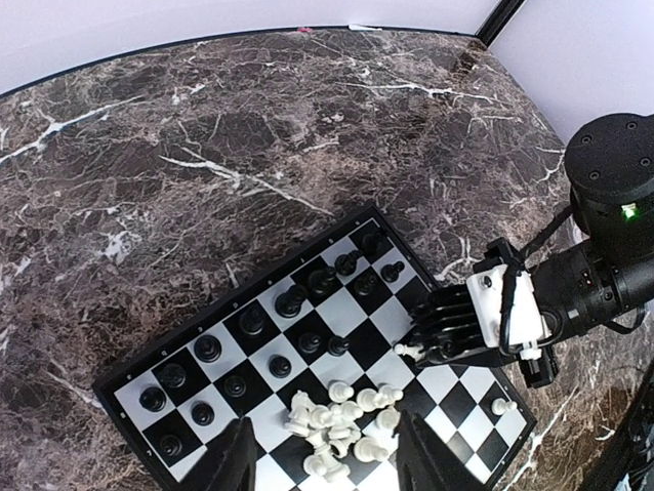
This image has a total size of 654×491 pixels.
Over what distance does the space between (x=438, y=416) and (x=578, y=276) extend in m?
0.159

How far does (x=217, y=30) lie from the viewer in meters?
0.397

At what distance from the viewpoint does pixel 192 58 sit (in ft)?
1.160

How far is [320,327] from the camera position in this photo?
0.261 metres

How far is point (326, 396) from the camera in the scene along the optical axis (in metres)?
0.241

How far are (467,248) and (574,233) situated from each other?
7.44 inches

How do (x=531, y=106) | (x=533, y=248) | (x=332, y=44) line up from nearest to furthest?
(x=533, y=248) < (x=332, y=44) < (x=531, y=106)

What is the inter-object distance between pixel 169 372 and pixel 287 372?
8.3 centimetres

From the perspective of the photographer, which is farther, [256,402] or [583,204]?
[256,402]

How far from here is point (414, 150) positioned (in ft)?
1.282

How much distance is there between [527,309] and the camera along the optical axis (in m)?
0.173

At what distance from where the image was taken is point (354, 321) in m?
0.271

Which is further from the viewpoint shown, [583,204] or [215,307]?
[215,307]

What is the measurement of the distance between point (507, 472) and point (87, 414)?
37.9 cm

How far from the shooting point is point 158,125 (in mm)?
307

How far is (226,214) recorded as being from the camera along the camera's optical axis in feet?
0.959

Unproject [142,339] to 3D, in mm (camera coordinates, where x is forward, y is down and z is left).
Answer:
(233, 71, 138)

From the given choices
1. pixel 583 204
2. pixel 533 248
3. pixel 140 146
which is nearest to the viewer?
pixel 583 204

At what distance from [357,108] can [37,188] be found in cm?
35.3

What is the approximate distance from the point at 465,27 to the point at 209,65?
22.04 inches

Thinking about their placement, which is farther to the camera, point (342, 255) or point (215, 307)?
point (342, 255)

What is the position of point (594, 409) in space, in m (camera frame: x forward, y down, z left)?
(0.329, 0.210, -0.346)

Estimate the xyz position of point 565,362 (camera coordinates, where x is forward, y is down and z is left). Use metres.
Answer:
(0.342, 0.140, -0.288)
